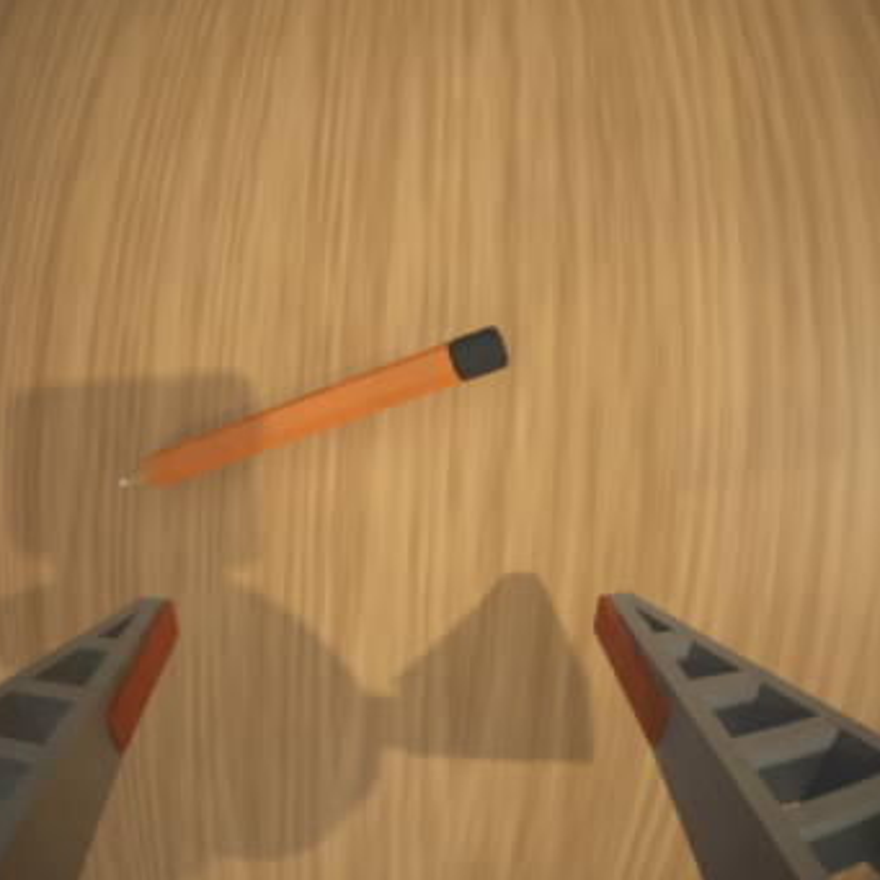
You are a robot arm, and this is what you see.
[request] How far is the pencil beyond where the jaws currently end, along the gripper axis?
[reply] 51 mm
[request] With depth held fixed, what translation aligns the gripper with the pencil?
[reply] Left 13 mm, then up 25 mm
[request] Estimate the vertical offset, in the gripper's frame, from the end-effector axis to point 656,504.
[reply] Up 9 mm
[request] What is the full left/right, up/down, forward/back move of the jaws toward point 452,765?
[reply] Right 17 mm, then down 60 mm, then forward 19 mm
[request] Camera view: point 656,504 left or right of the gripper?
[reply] Right
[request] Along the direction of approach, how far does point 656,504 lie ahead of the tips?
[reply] 27 mm
